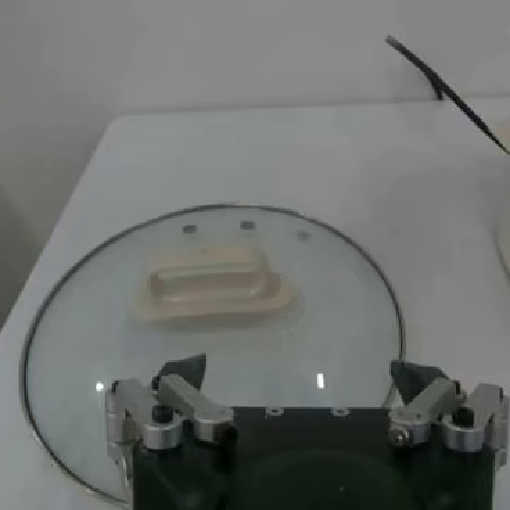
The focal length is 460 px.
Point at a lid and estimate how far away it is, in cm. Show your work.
Pixel: (240, 284)
Opposite edges: (22, 401), (380, 271)
Size in the image = √((380 − 22)² + (401 − 271)²) = 381 px
Real size ≈ 28.4 cm
Distance from the camera = focal length × real size ÷ size in the image = 460 × 28.4 ÷ 381 = 34.3 cm
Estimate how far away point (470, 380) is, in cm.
31.4
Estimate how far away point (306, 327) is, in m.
0.345
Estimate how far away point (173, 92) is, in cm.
60.9
